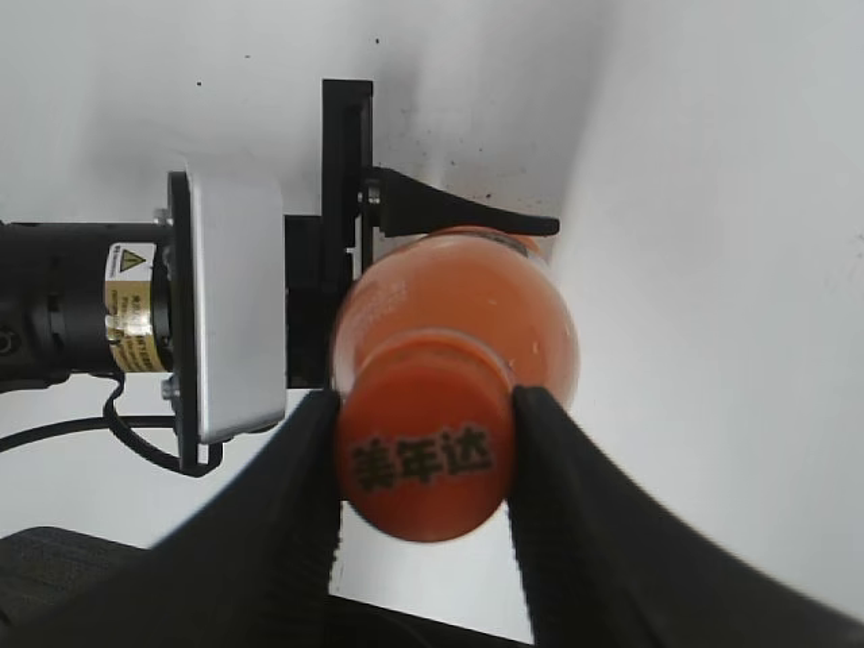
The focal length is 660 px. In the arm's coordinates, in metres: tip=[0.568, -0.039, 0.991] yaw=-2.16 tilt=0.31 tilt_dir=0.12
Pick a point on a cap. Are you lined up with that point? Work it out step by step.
Cap: pixel (425, 452)
Going straight down, the gripper lands at: (429, 437)
Gap right in the image ≈ 0.004 m
Gap up in the image ≈ 0.007 m, ignoring height (the point only appears below the landing spot because of the viewpoint)
Image right, in the arm's axes = (cos(yaw), sin(yaw)) = (cos(-2.16), sin(-2.16)) = (-0.556, -0.831)
Image up, in the arm's axes = (-sin(yaw), cos(yaw)) = (0.831, -0.556)
Move = gap right × image right + gap up × image up = 0.004 × (-0.556, -0.831) + 0.007 × (0.831, -0.556) = (0.004, -0.007) m
Goal = tip + move = (0.568, -0.039) + (0.004, -0.007) = (0.572, -0.046) m
Length of the move = √(0.004² + (-0.007)²) = 0.008 m
Lined up (within 0.02 m)? 0.008 < 0.02, so yes
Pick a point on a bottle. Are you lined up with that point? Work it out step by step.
Bottle: pixel (527, 326)
Going straight down, the gripper lands at: (429, 437)
Gap right in the image ≈ 0.016 m
Gap up in the image ≈ 0.016 m
Image right, in the arm's axes = (cos(yaw), sin(yaw)) = (cos(-2.16), sin(-2.16)) = (-0.556, -0.831)
Image up, in the arm's axes = (-sin(yaw), cos(yaw)) = (0.831, -0.556)
Move = gap right × image right + gap up × image up = 0.016 × (-0.556, -0.831) + 0.016 × (0.831, -0.556) = (0.004, -0.022) m
Goal = tip + move = (0.568, -0.039) + (0.004, -0.022) = (0.572, -0.061) m
Length of the move = √(0.004² + (-0.022)²) = 0.022 m
Lined up (within 0.02 m)? 0.022 ≥ 0.02, so no
